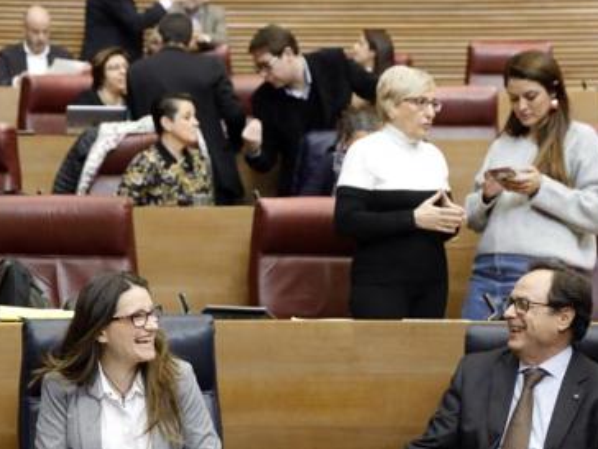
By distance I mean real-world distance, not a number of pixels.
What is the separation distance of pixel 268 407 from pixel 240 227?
4.47 feet

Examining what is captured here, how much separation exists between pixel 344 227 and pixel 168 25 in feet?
7.85

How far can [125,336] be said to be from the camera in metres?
3.91

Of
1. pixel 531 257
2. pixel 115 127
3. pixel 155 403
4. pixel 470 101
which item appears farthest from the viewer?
pixel 470 101

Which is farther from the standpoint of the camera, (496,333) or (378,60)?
(378,60)

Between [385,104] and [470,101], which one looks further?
[470,101]

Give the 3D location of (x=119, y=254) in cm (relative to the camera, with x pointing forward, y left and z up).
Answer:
(528, 53, -9)

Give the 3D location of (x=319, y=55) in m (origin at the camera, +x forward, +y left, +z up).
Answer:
(6.86, -0.08, 0.64)

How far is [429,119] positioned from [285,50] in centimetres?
160

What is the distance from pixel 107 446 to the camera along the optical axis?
3.92 metres

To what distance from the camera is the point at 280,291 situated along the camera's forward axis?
18.2 feet

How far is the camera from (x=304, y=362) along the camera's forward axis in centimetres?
448

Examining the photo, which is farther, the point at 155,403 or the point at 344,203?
the point at 344,203

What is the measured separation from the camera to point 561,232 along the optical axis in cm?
509

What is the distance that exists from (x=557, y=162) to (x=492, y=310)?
1.66 ft

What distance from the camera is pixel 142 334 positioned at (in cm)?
391

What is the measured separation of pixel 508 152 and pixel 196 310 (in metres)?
1.18

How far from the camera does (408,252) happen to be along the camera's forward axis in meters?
5.08

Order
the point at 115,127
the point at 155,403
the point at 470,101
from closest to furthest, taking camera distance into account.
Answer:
the point at 155,403 → the point at 115,127 → the point at 470,101

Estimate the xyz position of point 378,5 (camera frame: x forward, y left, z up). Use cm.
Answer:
(1171, -52, 141)

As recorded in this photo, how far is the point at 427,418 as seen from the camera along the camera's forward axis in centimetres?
445

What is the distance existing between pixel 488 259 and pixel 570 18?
22.3 ft

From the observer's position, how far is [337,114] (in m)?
6.87
